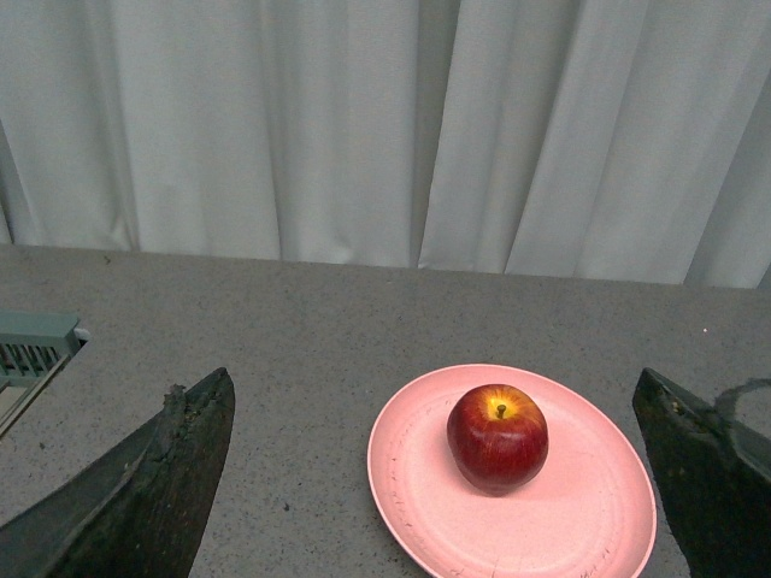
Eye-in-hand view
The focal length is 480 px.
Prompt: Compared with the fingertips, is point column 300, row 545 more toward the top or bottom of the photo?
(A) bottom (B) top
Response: A

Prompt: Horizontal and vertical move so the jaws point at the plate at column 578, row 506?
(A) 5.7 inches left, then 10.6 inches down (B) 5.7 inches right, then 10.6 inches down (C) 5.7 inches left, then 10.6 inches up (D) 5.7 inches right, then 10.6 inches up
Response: B

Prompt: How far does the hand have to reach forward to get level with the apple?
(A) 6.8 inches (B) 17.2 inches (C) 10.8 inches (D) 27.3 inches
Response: A

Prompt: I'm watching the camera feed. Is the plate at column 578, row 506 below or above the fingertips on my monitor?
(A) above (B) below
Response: B

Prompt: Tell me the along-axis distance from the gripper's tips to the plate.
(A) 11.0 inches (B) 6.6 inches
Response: B

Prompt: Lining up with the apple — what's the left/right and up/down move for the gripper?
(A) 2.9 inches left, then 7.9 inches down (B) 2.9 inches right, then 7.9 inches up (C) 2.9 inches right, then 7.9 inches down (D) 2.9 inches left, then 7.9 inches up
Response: C

